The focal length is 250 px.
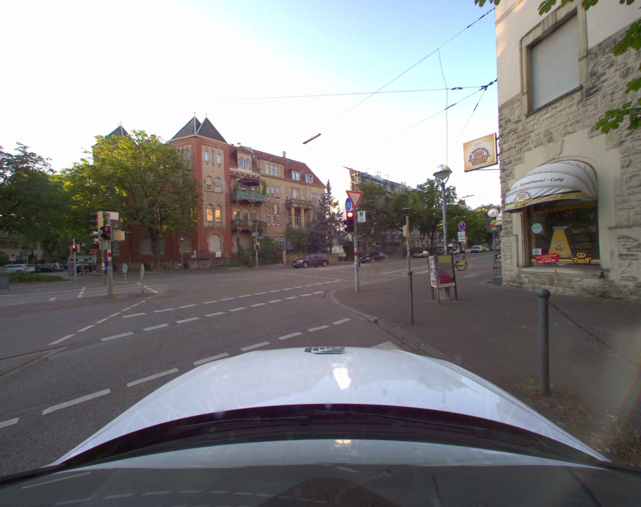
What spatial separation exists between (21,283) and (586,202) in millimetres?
33034

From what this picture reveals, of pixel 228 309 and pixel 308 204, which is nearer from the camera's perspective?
pixel 228 309

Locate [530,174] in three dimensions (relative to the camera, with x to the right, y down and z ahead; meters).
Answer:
(5.50, -2.03, 6.51)

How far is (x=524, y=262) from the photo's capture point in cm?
762

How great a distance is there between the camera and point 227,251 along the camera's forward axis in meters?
34.1

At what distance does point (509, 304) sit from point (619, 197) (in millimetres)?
3231

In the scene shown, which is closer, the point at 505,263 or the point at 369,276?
the point at 505,263

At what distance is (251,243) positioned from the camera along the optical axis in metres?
34.4

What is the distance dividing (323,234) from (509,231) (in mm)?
30481

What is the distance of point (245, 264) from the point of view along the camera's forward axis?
3212cm

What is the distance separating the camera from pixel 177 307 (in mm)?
7850

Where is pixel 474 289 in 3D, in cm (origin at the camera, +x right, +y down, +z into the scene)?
(499, 117, 806)

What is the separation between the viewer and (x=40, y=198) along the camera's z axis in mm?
19722

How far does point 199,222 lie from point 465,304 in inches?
1270

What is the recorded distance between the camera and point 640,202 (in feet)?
17.1

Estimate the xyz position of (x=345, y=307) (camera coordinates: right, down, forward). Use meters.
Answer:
(0.68, 1.51, 7.00)

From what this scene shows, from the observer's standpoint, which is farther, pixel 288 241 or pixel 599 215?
pixel 288 241

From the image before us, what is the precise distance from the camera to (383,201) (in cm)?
3936

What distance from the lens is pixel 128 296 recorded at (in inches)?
412

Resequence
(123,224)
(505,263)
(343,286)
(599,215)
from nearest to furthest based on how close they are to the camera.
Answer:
1. (599,215)
2. (505,263)
3. (343,286)
4. (123,224)

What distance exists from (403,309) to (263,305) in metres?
4.08

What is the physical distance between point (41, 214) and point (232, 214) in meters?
17.8

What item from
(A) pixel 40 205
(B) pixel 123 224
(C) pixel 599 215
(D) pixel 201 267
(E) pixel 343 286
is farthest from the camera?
(B) pixel 123 224
